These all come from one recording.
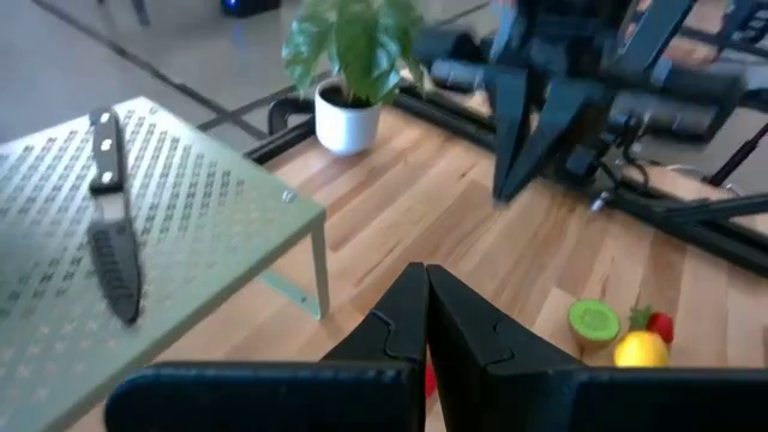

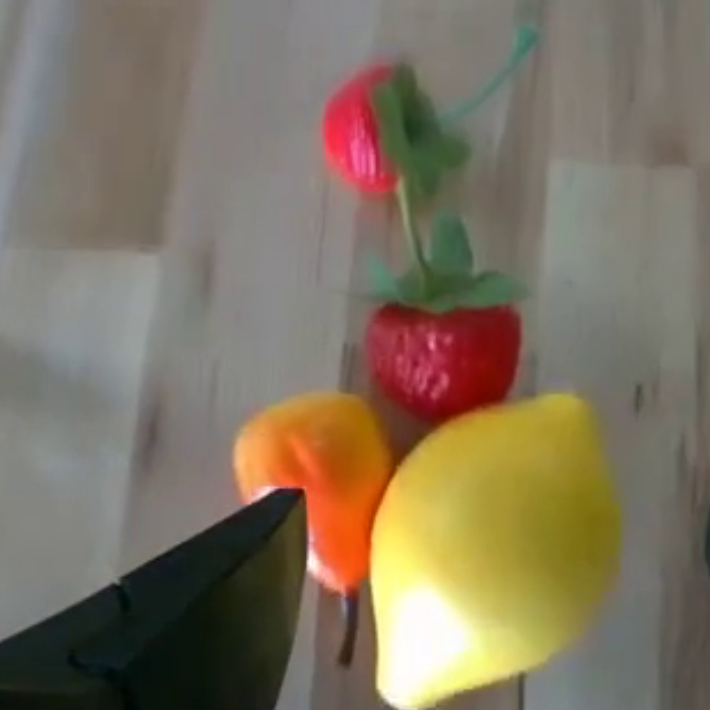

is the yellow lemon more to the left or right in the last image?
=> right
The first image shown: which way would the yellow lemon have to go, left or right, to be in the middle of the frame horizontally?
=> left
